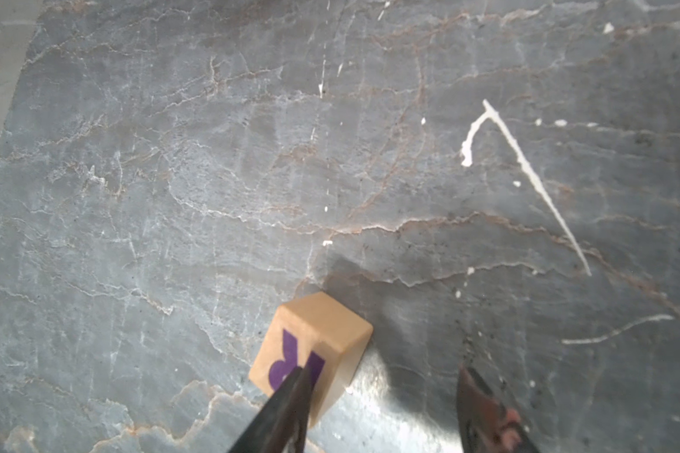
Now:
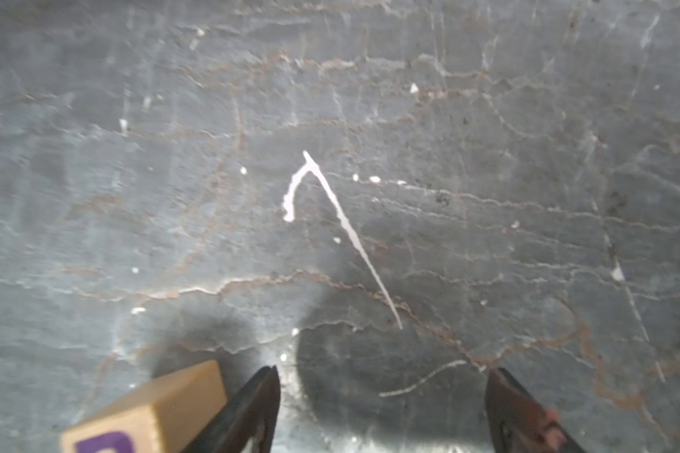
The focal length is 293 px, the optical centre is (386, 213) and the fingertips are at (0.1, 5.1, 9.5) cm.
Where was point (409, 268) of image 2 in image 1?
[600, 213]
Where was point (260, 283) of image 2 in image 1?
[437, 223]
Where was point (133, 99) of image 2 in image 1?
[329, 66]
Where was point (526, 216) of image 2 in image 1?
out of view
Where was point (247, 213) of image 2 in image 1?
[426, 159]
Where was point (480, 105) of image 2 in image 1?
out of view
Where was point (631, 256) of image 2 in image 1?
out of view
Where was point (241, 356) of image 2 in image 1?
[417, 289]
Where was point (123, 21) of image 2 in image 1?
[323, 4]
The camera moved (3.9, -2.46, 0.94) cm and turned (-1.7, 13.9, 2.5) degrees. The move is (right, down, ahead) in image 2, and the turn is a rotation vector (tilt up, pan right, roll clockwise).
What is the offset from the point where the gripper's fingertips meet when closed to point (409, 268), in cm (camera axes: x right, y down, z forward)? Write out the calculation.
Match in image 1: (600, 213)
Lens distortion: small
Corrected for the turn = (600, 213) rotated by (1.7, -13.9, -2.5) degrees = (506, 198)
Parallax in x = 506 - 409 = 97 px
Pixels from centre = 506 - 386 = 120 px
Depth = (focal length * move right - pixels from centre * move ahead) / parallax = (293 * 3.9 - 120 * 0.94) / 97 = (1142.7 - 112.8) / 97 = 1029.9 / 97 = 10.6 cm
Right of the camera = (x - centre x) * depth / focal length = (409 - 386) * 10.6 / 293 = 0.8 cm
Down from the camera = (y - centre y) * depth / focal length = (268 - 213) * 10.6 / 293 = 2.0 cm
Offset = (right, down, depth) - fingertips = (0.8, 2.0, 10.6) - (0.1, 5.1, 9.5) = (0.7, -3.1, 1.1) cm
Is that point where the fingertips would close? no
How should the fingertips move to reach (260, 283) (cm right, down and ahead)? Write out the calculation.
Match in image 1: (437, 223)
Lens distortion: small
Corrected for the turn = (437, 223) rotated by (1.7, -13.9, -2.5) degrees = (366, 214)
Parallax in x = 366 - 260 = 106 px
Pixels from centre = 366 - 386 = -20 px
Depth = (focal length * move right - pixels from centre * move ahead) / parallax = (293 * 3.9 - (-20) * 0.94) / 106 = (1142.7 - (-18.8)) / 106 = 1161.5 / 106 = 11.0 cm
Right of the camera ~ -4.7 cm
Down from the camera ~ 2.4 cm
Offset = (right, down, depth) - fingertips = (-4.7, 2.4, 11.0) - (0.1, 5.1, 9.5) = (-4.8, -2.7, 1.5) cm
Is that point where the fingertips would close? no
